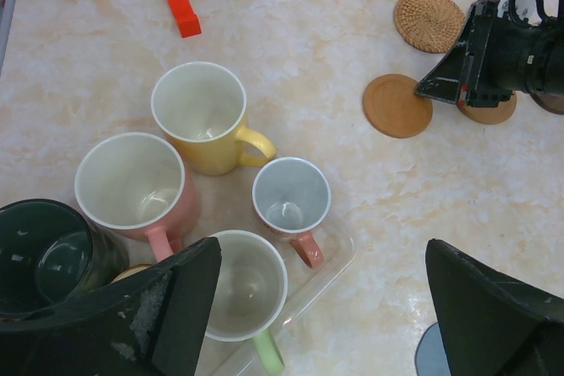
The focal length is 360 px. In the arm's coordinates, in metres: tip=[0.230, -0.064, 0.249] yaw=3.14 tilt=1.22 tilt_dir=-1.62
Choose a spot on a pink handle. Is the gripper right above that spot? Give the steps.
Pink handle: at (305, 246)
Going straight down, the gripper lands at: (290, 299)
Gap right in the image: about 0.009 m
Gap up in the image: about 0.040 m
Image right, in the arm's axes = (cos(yaw), sin(yaw)) = (cos(3.14), sin(3.14)) = (-1.000, 0.002)
Image up, in the arm's axes = (-sin(yaw), cos(yaw)) = (-0.002, -1.000)
Move = gap right * image right + gap up * image up = 0.009 * (-1.000, 0.002) + 0.040 * (-0.002, -1.000) = (-0.009, -0.040) m
Target = tip + move = (0.230, -0.064) + (-0.009, -0.040) = (0.221, -0.104) m
Distance to move = sqrt((-0.009)^2 + (-0.040)^2) = 0.041 m
Lined up (within 0.02 m)? 0.041 >= 0.02, so no
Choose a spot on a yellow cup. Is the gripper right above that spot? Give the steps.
Yellow cup: at (199, 98)
Going straight down, the gripper lands at: (290, 299)
Gap right in the image: about -0.099 m
Gap up in the image: about 0.187 m
Image right, in the arm's axes = (cos(yaw), sin(yaw)) = (cos(3.14), sin(3.14)) = (-1.000, 0.002)
Image up, in the arm's axes = (-sin(yaw), cos(yaw)) = (-0.002, -1.000)
Move = gap right * image right + gap up * image up = -0.099 * (-1.000, 0.002) + 0.187 * (-0.002, -1.000) = (0.099, -0.187) m
Target = tip + move = (0.230, -0.064) + (0.099, -0.187) = (0.329, -0.251) m
Distance to move = sqrt(0.099^2 + (-0.187)^2) = 0.212 m
Lined up (within 0.02 m)? 0.212 >= 0.02, so no
